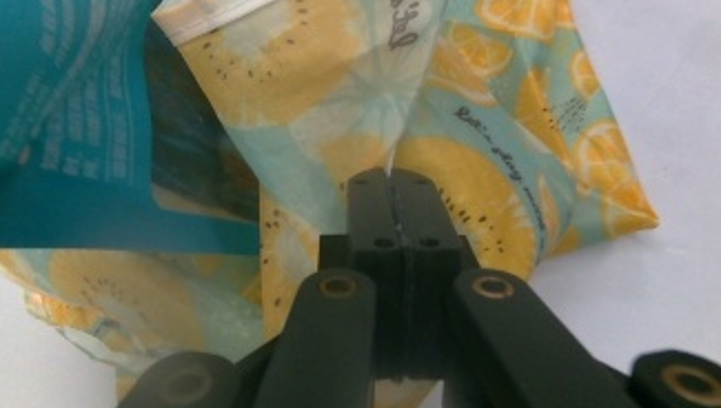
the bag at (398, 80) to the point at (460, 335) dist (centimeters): 7.4
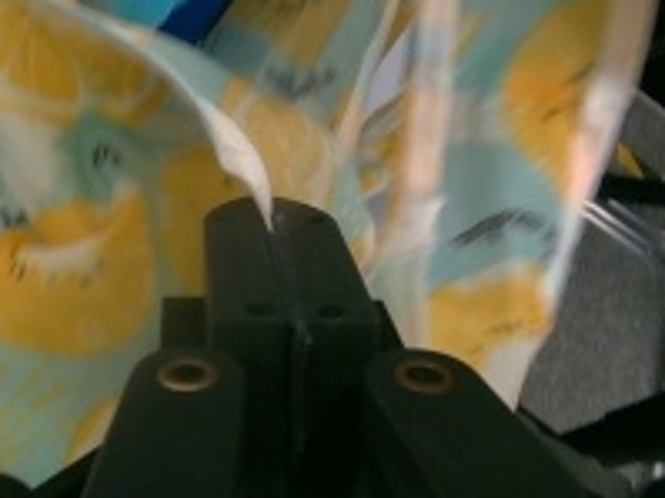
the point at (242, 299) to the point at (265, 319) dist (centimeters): 0.5
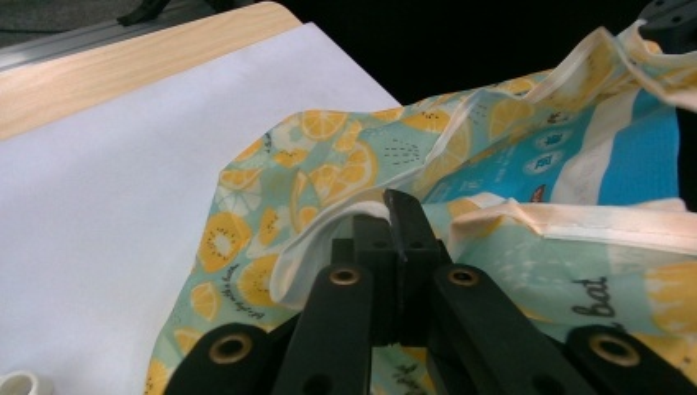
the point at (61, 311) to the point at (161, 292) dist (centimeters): 5.7
